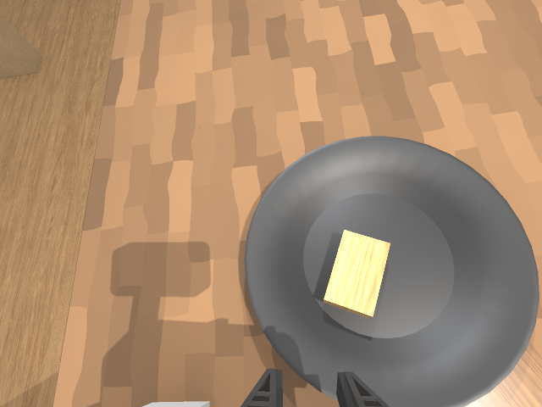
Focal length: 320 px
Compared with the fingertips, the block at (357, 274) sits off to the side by 1.5 inches to the right.
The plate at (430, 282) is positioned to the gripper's right.
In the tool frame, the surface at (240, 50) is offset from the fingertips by 1.8 inches to the left, 6.9 inches up and 9.2 inches forward.
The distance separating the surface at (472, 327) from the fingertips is 5.3 inches.
